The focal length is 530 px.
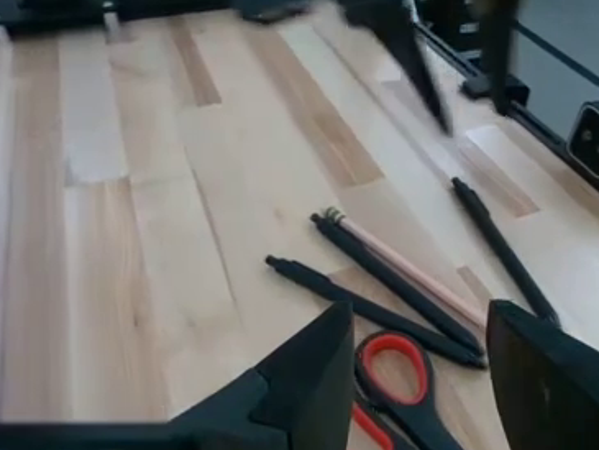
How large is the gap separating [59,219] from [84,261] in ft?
0.161

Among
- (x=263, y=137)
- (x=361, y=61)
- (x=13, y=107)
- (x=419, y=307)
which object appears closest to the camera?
(x=419, y=307)

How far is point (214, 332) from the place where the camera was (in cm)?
30.0

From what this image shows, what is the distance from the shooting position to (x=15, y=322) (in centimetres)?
31.5

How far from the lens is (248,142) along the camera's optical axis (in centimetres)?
44.0

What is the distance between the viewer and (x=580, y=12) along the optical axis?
2685 millimetres

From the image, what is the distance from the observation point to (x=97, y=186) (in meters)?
0.406

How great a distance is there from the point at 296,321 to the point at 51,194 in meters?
0.210

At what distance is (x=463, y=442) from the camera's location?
0.240m

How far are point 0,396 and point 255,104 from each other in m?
0.300

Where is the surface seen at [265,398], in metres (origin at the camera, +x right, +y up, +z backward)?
(-0.004, -0.021, -0.067)

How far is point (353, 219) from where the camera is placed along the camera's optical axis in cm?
36.4

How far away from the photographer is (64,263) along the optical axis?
0.348m

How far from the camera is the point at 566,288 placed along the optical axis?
30.5cm

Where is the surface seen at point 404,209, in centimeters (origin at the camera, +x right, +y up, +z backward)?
(7.5, 1.1, -36.8)

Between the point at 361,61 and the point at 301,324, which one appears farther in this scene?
the point at 361,61

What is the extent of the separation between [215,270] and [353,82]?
0.851 feet

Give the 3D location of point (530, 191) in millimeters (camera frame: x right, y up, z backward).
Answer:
(172, 25, -376)

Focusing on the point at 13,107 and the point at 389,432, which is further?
the point at 13,107

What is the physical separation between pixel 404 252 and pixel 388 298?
4.1 cm

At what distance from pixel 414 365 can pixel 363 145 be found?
8.31 inches

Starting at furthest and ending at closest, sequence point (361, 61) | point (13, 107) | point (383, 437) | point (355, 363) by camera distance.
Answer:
point (361, 61) → point (13, 107) → point (355, 363) → point (383, 437)

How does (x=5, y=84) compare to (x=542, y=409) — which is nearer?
(x=542, y=409)
